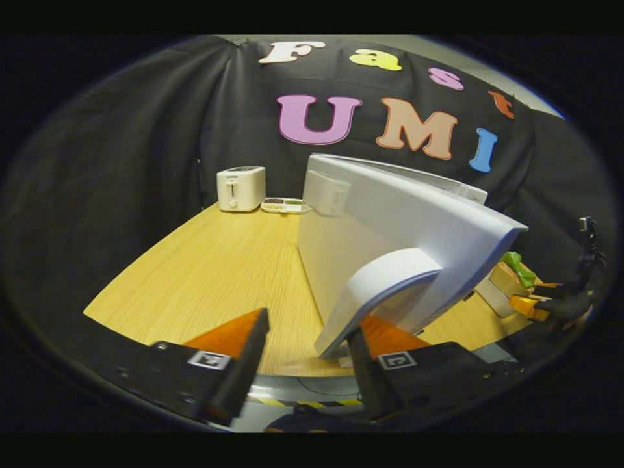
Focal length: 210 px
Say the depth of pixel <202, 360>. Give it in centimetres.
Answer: It's about 6.4cm away.
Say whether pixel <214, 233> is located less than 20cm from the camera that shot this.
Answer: Nope.
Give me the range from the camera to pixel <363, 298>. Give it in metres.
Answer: Roughly 0.094m.
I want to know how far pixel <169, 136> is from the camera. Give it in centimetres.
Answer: About 50.8cm.
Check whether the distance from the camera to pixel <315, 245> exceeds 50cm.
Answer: Nope.
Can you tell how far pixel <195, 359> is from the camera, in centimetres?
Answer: Around 6.3cm.
